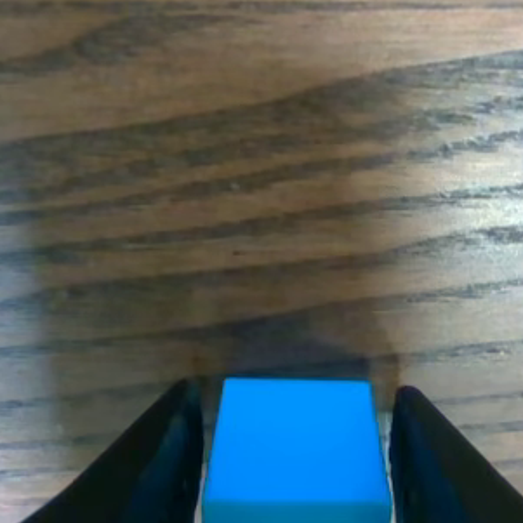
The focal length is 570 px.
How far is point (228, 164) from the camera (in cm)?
8.4
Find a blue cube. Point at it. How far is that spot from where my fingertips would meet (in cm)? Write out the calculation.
Where the fingertips would meet: pixel (294, 415), depth ≈ 9.9 cm
Blue cube: pixel (297, 480), depth ≈ 7.8 cm
Forward = object depth - fingertip depth = 7.8 - 9.9 = -2.1 cm
Right of the fingertips ≈ 0.0 cm
Down from the fingertips ≈ 0.2 cm
Distance = √(forward² + right² + down²) = √((-2.1)² + 0.0² + 0.2²) = 2.1 cm
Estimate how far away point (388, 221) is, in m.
0.09
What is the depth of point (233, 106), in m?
0.08
